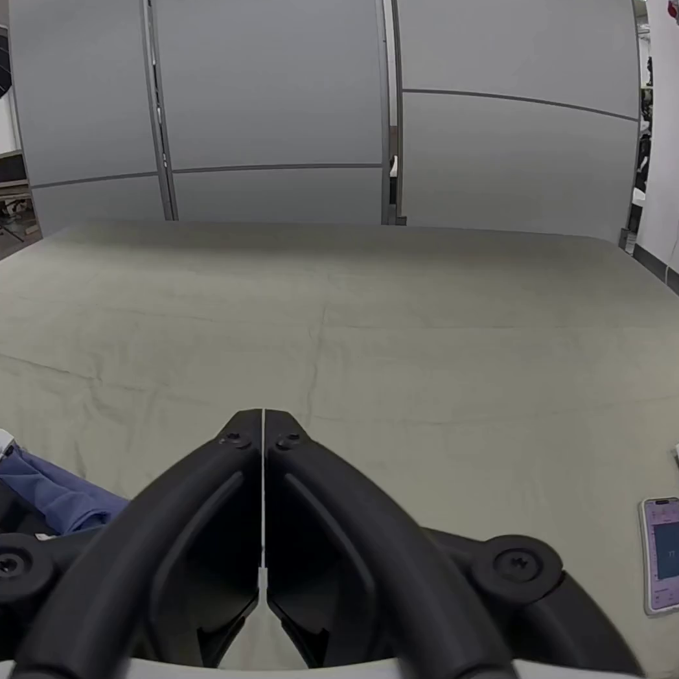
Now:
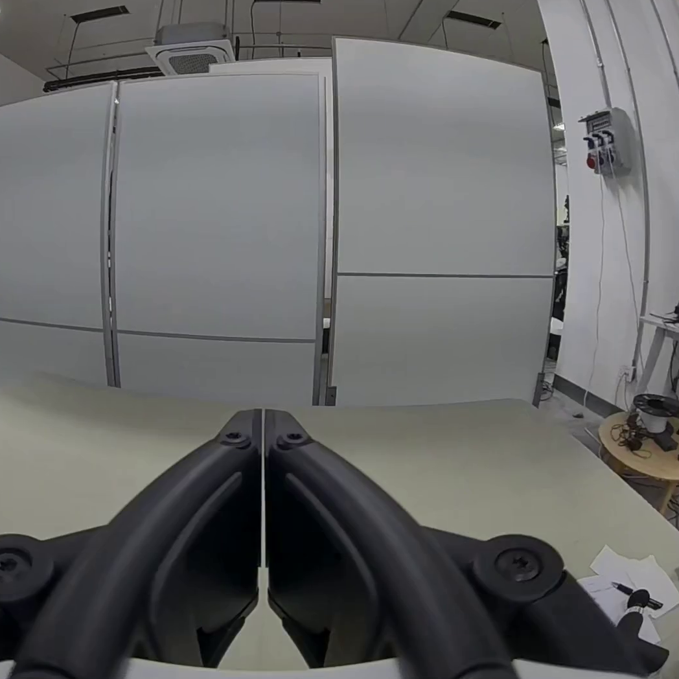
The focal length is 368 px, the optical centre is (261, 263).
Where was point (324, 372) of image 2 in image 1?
[392, 197]
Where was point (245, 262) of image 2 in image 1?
[301, 83]
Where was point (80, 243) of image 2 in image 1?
[126, 90]
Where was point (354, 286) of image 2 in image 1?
[422, 106]
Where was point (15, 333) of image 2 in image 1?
[73, 195]
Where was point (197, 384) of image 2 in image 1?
[258, 220]
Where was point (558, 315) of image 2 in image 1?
[640, 186]
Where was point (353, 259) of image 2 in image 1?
[420, 75]
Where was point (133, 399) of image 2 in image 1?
[191, 229]
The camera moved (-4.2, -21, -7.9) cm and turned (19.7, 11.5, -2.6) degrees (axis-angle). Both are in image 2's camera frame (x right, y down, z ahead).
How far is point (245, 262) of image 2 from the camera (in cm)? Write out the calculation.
In image 1: (301, 83)
Lens distortion: too large to triangulate
Depth by eye ≈ 160.7 cm
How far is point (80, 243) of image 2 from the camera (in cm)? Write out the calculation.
In image 1: (126, 90)
Lens distortion: too large to triangulate
Depth by eye ≈ 164.3 cm
